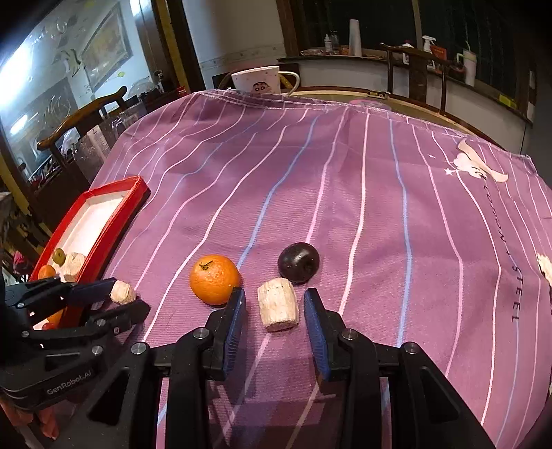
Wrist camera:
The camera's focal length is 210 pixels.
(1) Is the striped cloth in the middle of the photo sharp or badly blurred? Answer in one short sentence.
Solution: The striped cloth is sharp, with its lines clearly visible.
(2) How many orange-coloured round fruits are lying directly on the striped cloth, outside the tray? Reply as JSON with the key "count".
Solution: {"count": 1}
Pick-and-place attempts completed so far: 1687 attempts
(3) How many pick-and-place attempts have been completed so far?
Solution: 1687 attempts
(4) ok so point (238, 226) and the mug at pixel (257, 80), which one is further away from the camera in this shot
Solution: The mug at pixel (257, 80)
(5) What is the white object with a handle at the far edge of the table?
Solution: A mug
